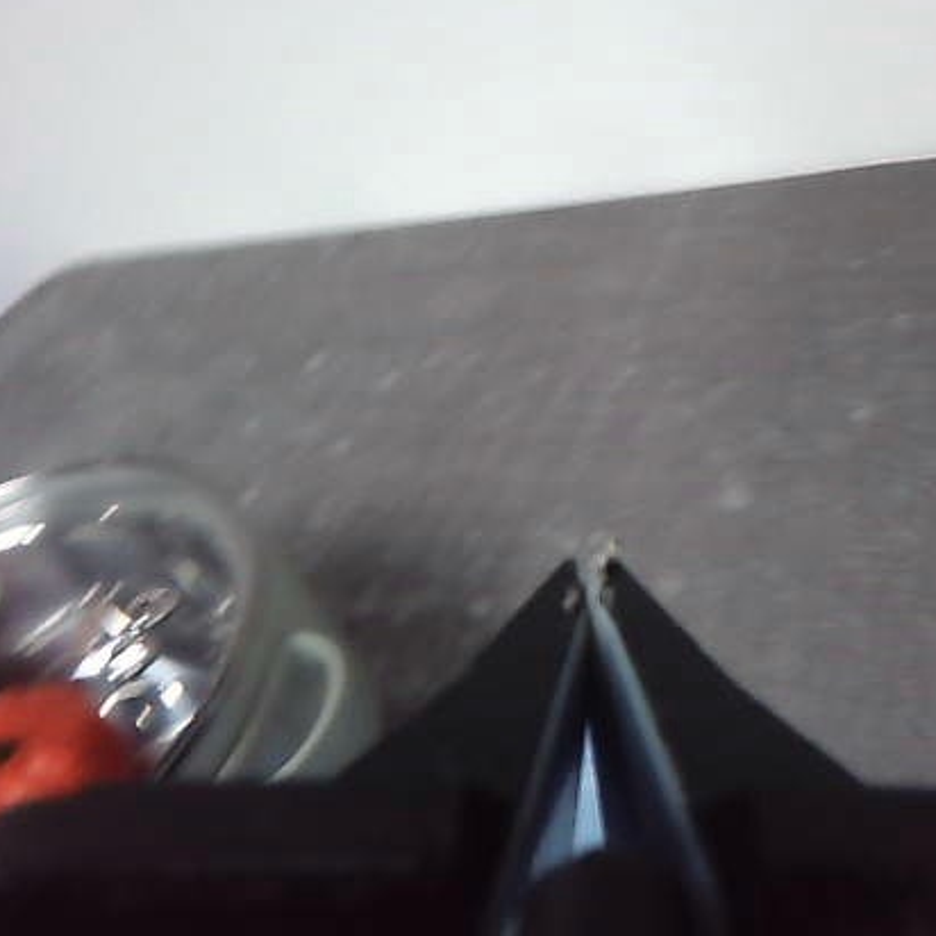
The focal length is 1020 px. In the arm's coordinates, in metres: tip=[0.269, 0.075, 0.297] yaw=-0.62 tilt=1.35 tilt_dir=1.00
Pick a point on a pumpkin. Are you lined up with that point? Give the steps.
Pumpkin: pixel (17, 769)
Spot straight below the gripper: below the picture
Error right in the picture ≈ -0.261 m
Error up in the picture ≈ 0.142 m
Picture right, in the arm's axes = (cos(yaw), sin(yaw)) = (cos(-0.62), sin(-0.62)) = (0.814, -0.581)
Picture up, in the arm's axes = (-sin(yaw), cos(yaw)) = (0.581, 0.814)
Move = error right × picture right + error up × picture up = -0.261 × (0.814, -0.581) + 0.142 × (0.581, 0.814) = (-0.130, 0.267) m
Goal = tip + move = (0.269, 0.075) + (-0.130, 0.267) = (0.139, 0.342) m
Distance to move = √((-0.130)² + 0.267²) = 0.297 m
Lined up (within 0.02 m)? 0.297 ≥ 0.02, so no
